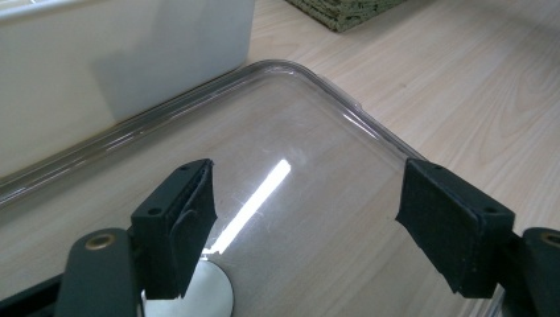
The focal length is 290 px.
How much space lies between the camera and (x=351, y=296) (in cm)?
13.4

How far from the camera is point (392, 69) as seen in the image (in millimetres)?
244

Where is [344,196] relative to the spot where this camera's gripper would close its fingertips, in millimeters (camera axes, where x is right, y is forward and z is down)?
(27, 51, 14)

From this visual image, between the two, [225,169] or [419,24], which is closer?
[225,169]

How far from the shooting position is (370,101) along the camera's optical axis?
216 millimetres

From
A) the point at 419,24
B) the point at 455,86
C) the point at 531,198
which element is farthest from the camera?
the point at 419,24

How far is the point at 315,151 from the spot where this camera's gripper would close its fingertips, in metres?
0.068

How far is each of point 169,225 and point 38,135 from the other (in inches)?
4.61

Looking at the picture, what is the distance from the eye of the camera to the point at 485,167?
19.4 cm

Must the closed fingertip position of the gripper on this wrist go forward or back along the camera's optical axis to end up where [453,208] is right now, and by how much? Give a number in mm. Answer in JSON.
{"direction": "back", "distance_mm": 41}

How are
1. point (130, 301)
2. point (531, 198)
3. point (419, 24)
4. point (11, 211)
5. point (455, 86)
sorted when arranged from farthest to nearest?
point (419, 24)
point (455, 86)
point (531, 198)
point (11, 211)
point (130, 301)

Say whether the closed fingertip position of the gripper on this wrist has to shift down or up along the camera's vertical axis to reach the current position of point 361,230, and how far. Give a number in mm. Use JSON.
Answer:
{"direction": "down", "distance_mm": 31}

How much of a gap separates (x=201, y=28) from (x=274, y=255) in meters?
0.129

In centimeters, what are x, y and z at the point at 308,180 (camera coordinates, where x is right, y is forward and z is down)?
(1.6, 16.7, 1.3)

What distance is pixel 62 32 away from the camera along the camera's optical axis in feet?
0.369

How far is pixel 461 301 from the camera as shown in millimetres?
138

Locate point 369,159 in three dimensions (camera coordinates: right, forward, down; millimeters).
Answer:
(56, 182, 0)

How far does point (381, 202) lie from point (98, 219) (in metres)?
0.149

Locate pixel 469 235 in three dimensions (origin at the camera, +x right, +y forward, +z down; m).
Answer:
(0.045, 0.068, 0.018)

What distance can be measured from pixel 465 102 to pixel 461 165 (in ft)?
0.233

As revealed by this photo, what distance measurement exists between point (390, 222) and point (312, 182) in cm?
4.8

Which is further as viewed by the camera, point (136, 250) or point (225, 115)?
point (225, 115)

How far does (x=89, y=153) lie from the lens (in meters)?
0.155

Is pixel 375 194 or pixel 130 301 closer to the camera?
pixel 130 301

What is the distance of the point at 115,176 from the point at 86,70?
0.177 feet

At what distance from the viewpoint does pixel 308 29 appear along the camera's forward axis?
0.850 feet

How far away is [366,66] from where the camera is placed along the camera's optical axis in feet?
0.787
